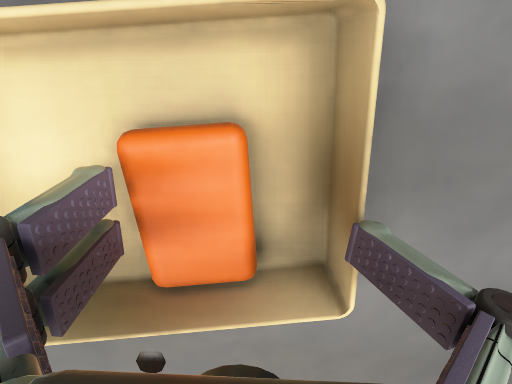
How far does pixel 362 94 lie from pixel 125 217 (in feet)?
0.44

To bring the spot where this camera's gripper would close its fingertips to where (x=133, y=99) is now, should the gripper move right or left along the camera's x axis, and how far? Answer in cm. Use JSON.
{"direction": "left", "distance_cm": 5.3}

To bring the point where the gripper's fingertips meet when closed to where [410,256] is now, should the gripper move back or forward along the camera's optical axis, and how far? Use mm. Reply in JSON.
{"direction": "back", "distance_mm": 32}

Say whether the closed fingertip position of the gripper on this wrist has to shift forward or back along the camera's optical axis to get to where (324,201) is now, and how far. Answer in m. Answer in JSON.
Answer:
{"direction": "forward", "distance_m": 0.032}

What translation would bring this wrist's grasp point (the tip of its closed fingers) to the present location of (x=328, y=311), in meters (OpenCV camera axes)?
(0.041, 0.047, 0.016)

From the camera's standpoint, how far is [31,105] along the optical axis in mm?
135

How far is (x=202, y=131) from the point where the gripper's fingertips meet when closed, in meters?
0.04

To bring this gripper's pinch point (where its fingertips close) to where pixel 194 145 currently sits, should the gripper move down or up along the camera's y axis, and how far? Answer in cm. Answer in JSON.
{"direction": "up", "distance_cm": 3.4}

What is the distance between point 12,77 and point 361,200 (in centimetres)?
16.0

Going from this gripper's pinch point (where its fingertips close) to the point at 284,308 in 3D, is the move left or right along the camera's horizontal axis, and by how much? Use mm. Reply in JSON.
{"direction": "right", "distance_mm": 19}

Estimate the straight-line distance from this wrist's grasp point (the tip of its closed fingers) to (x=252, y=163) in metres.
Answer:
0.04

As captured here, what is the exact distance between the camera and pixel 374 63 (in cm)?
9.6

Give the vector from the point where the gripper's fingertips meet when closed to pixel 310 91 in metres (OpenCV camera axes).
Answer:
(0.030, -0.062, 0.007)

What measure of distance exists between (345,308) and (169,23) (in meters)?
0.15

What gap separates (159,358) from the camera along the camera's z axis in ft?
0.08

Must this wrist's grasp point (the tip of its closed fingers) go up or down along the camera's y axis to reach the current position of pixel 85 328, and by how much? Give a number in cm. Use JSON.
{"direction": "down", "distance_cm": 5.5}

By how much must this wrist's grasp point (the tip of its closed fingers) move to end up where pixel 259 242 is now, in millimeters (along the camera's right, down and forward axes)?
(6, 16, 43)

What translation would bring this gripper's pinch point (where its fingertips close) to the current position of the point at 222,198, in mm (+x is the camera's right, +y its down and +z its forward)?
(-12, -11, 8)

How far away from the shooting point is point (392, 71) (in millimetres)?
140

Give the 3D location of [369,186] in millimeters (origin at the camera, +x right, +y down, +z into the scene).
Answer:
(64, -3, 166)
